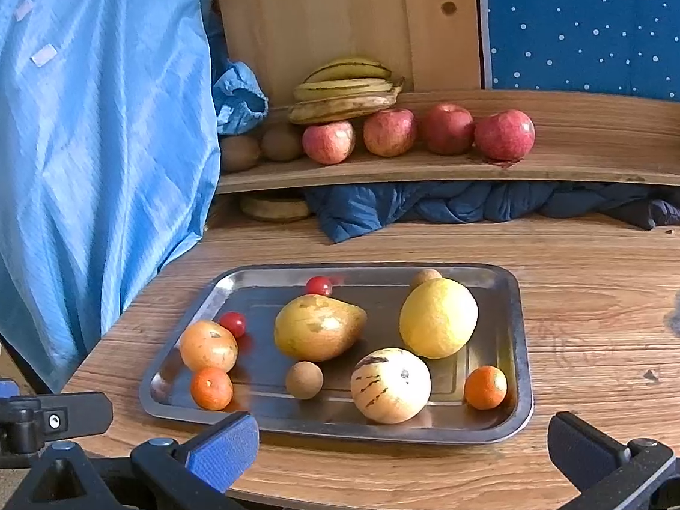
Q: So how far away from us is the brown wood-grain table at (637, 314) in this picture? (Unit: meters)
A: Depth: 0.362 meters.
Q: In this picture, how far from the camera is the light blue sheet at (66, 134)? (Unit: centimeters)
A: 34.8 centimeters, roughly.
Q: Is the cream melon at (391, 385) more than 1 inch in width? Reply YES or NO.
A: YES
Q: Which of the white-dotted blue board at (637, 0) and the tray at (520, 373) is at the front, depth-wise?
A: That would be the tray.
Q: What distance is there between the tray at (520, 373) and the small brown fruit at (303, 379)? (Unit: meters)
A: I'd say 0.153 meters.
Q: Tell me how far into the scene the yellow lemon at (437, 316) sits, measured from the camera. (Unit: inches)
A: 12.4 inches.
